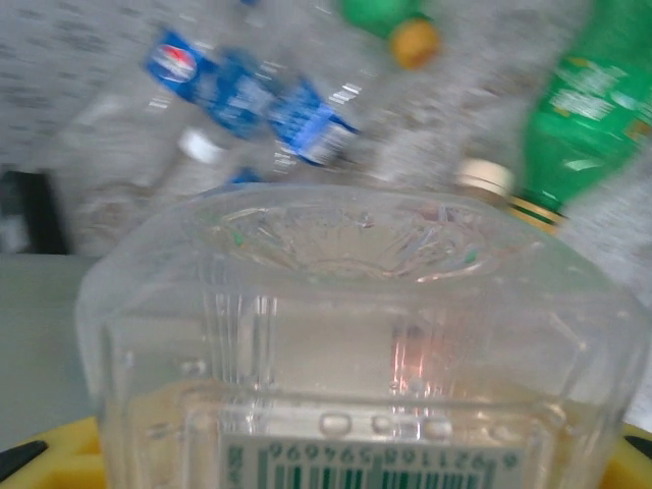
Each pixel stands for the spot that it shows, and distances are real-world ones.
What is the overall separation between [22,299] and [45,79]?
0.34 meters

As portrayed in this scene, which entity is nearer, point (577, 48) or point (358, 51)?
point (577, 48)

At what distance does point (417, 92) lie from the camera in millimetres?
293

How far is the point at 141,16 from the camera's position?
16.58 inches

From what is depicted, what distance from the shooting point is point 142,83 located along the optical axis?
427mm

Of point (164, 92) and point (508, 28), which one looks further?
point (164, 92)

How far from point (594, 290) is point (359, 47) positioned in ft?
0.75

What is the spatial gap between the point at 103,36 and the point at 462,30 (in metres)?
0.38

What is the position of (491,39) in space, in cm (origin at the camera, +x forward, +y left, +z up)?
(27.0, -11.2, 14.1)

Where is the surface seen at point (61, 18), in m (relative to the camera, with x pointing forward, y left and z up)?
(0.392, 0.265, 0.225)

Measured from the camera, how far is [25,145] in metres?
0.54

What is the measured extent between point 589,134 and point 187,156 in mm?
337

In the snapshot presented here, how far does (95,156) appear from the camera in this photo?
1.516 ft

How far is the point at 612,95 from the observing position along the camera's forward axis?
191mm

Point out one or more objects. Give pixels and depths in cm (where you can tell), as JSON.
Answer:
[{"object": "clear ribbed bottle", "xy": [357, 336]}, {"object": "green bottle", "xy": [586, 112], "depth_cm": 19.7}]

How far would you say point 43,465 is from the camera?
0.06 m

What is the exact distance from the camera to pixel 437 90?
0.941 feet

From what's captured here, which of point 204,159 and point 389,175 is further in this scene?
point 204,159
